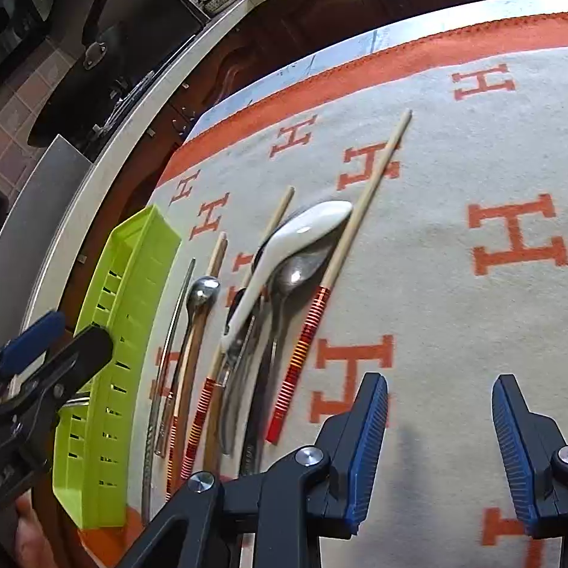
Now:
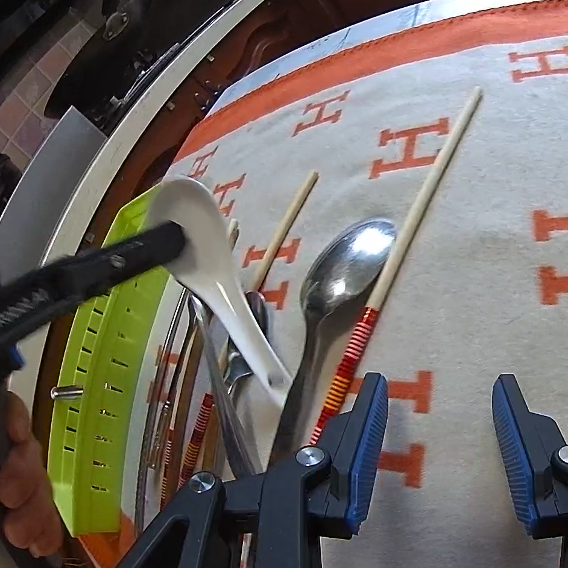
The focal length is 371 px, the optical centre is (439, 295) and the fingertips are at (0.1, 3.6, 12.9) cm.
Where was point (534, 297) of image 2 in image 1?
[469, 271]
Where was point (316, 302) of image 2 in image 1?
[278, 286]
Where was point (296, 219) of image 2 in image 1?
[277, 227]
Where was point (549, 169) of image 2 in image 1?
[481, 171]
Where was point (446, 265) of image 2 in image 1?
[401, 253]
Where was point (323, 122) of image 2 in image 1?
[295, 144]
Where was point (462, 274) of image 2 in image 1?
[413, 259]
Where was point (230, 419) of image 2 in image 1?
[230, 392]
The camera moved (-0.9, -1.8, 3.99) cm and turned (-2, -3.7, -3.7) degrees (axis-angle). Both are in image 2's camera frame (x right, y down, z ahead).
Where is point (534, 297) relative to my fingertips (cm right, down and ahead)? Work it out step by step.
In image 1: (469, 271)
Lens distortion: small
Corrected for the turn = (469, 271) rotated by (2, 3.7, 3.7) degrees = (495, 261)
Parallax in x = 495 - 534 = -39 px
Pixels from centre = 495 - 439 = 56 px
Depth = (focal length * move right - pixels from centre * move ahead) / parallax = (371 * (-0.9) - 56 * 3.99) / (-39) = (-333.9 - 223.44) / (-39) = -557.34 / (-39) = 14.3 cm
Right of the camera = (x - centre x) * depth / focal length = (534 - 439) * 14.3 / 371 = 3.7 cm
Down from the camera = (y - centre y) * depth / focal length = (297 - 295) * 14.3 / 371 = 0.1 cm
Offset = (right, down, depth) - fingertips = (3.7, 0.1, 14.3) - (0.1, 3.6, 12.9) = (3.6, -3.5, 1.4) cm
Between the fingers? no
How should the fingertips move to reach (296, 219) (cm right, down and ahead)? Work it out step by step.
In image 1: (277, 227)
Lens distortion: too large to triangulate
Depth ≈ 21.1 cm
Right of the camera ≈ -8.7 cm
Down from the camera ≈ -4.7 cm
Offset = (right, down, depth) - fingertips = (-8.7, -4.7, 21.1) - (0.1, 3.6, 12.9) = (-8.8, -8.3, 8.2) cm
Between the fingers? no
